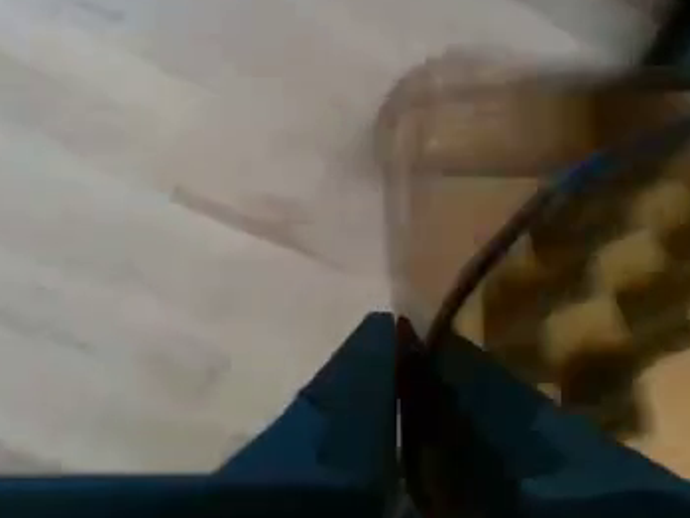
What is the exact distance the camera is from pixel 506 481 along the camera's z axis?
62 millimetres

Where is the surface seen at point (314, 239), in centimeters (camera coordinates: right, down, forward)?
(-1.2, -0.8, 25.4)

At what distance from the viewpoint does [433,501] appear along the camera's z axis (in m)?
0.089

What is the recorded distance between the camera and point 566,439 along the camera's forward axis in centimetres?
6.5

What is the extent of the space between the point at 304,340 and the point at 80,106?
12.6cm

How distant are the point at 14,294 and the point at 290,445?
22.1 cm

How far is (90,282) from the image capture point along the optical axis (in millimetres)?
249

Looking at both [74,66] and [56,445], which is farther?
[56,445]

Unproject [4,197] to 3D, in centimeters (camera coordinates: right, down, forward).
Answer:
(-12.3, -2.2, 23.1)

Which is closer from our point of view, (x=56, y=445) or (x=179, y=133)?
(x=179, y=133)

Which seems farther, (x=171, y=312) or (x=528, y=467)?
(x=171, y=312)

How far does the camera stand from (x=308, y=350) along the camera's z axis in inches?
10.83

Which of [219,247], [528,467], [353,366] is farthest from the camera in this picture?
[219,247]

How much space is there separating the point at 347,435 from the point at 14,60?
20.3cm

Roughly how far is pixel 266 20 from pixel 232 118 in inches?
1.42

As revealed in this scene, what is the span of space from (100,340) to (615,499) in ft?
0.810

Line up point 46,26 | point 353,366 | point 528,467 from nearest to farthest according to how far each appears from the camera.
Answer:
point 528,467 → point 353,366 → point 46,26

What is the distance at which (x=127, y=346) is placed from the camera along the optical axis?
0.862ft

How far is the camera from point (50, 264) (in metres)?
0.244

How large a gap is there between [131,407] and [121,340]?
0.109 feet

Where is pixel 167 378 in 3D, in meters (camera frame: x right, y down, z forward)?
(-0.075, 0.050, 0.272)

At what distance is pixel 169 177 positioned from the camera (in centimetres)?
23.6

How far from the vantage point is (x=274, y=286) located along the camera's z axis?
0.260 meters
